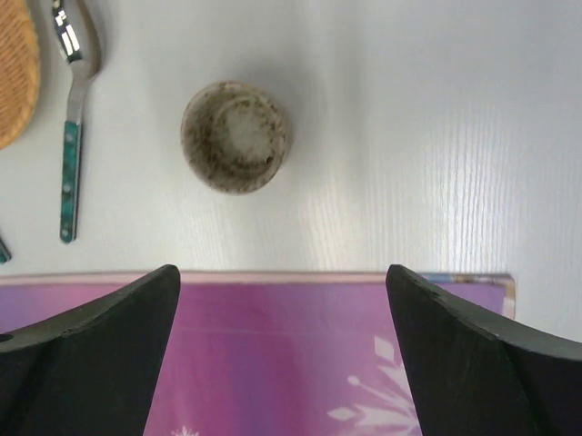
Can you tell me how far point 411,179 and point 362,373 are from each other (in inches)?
6.84

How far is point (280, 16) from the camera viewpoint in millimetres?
235

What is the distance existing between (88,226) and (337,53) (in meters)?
0.26

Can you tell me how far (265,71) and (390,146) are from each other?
10.1 centimetres

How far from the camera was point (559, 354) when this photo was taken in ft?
0.20

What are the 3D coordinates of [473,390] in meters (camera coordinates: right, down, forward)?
(0.042, 0.039, 0.081)

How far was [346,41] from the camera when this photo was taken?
231mm

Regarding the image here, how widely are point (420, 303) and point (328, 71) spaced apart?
0.592 ft

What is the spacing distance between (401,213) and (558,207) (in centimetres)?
10.1

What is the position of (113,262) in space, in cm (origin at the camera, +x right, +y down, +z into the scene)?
(-16.6, 3.9, 33.1)

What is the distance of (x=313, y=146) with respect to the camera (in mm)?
258

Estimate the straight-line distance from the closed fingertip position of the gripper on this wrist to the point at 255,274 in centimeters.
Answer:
15.7

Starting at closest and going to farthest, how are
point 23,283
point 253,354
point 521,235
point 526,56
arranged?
1. point 526,56
2. point 521,235
3. point 253,354
4. point 23,283

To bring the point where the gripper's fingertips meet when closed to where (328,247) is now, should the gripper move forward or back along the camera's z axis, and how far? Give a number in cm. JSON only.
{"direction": "forward", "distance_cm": 13.0}

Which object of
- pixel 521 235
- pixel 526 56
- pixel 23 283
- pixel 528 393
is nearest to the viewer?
pixel 528 393

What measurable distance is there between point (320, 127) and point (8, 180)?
0.966 feet

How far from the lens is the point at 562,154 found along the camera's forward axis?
0.738 feet

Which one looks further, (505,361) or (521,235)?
(521,235)

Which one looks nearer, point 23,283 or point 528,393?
point 528,393

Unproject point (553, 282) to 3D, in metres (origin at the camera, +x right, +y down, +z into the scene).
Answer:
(0.187, 0.044, 0.251)

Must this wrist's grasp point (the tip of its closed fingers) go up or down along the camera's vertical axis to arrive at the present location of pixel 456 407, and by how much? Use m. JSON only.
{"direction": "down", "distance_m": 0.027}

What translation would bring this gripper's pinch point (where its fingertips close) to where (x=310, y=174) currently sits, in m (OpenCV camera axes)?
(0.018, -0.054, 0.116)

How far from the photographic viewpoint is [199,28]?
0.25 m

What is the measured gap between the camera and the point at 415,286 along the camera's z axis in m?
0.12

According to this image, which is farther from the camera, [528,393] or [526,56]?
[526,56]

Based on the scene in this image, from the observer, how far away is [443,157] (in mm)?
241

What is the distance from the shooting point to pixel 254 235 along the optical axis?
29.0 centimetres
